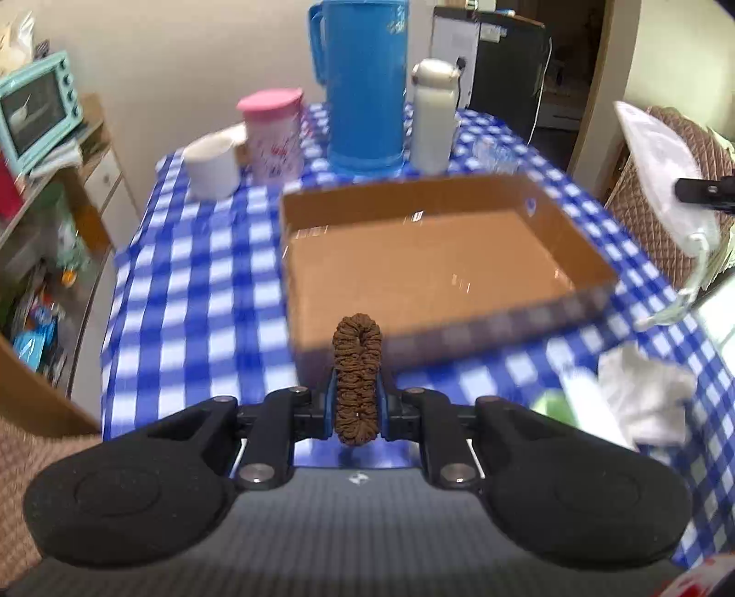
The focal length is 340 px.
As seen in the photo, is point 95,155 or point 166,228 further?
point 95,155

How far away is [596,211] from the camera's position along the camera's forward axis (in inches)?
19.48

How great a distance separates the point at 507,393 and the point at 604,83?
7.210 ft

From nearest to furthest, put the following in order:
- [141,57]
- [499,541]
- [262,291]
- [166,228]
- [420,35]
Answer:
[499,541], [262,291], [166,228], [141,57], [420,35]

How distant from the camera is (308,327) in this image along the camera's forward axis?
33.2 cm

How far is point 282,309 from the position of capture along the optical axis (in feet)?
1.15

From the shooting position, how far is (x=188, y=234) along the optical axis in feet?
1.40

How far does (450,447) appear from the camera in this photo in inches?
2.74

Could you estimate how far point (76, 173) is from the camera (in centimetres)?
71.4

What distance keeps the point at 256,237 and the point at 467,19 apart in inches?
37.46

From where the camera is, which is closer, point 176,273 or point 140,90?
point 176,273

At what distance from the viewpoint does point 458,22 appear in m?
0.81

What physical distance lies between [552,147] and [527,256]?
294.0cm

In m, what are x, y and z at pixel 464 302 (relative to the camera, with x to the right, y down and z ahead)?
(0.113, 0.013, 0.352)

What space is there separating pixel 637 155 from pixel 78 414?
1.06 metres

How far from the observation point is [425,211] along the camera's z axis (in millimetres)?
441

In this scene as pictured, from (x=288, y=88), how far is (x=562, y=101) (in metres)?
3.09

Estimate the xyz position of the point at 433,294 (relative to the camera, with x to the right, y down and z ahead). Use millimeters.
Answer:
(81, 4, 360)

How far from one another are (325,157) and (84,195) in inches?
31.70

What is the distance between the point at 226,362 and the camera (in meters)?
0.31

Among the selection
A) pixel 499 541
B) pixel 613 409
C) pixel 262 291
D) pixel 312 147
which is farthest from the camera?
pixel 312 147

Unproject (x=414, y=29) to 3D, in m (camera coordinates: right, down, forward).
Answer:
(0.206, -0.943, 0.962)

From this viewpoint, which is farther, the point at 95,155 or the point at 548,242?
the point at 95,155
